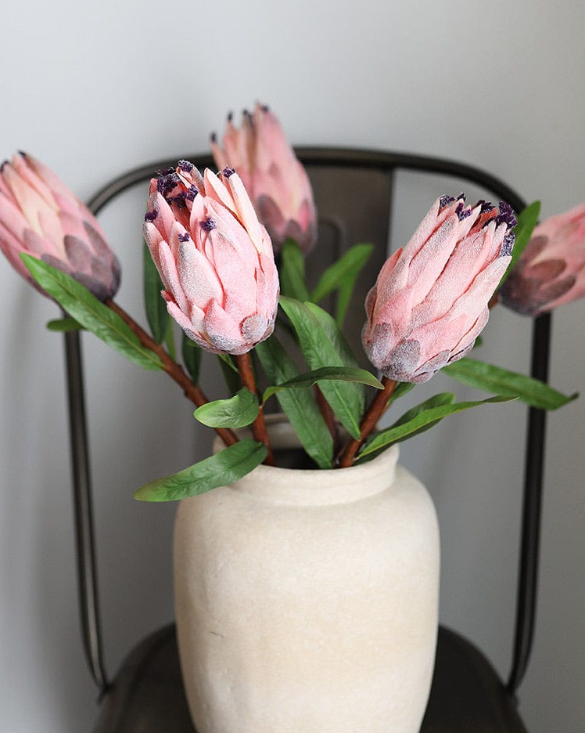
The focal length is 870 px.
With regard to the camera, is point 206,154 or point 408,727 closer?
point 408,727

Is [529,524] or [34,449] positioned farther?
[34,449]

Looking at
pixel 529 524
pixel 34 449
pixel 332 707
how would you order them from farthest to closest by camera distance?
pixel 34 449 > pixel 529 524 > pixel 332 707

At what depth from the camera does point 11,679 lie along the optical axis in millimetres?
990

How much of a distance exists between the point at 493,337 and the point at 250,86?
34 centimetres

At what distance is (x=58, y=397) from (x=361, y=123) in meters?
0.42

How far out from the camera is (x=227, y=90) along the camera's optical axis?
855mm

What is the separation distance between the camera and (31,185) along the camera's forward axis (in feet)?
1.98

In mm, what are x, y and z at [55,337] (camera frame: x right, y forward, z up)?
(-248, 922, 30)

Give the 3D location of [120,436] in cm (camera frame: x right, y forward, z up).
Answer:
(-18, 93, -7)

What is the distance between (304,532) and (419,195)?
431mm

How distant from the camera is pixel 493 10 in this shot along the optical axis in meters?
0.82

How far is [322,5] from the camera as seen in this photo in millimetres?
831

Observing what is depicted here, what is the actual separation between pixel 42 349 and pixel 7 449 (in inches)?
4.5

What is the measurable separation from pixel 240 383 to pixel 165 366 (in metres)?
0.07

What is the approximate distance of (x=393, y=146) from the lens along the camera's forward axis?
2.81 feet

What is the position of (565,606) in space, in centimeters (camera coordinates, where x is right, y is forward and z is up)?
(29, 92, -26)

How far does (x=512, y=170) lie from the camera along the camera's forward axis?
0.85 meters

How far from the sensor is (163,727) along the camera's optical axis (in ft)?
2.35

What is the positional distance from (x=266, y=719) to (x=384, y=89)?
0.58 m

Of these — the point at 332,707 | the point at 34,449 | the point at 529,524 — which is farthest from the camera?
the point at 34,449

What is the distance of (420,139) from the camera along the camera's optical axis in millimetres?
853

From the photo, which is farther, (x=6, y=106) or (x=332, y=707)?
(x=6, y=106)
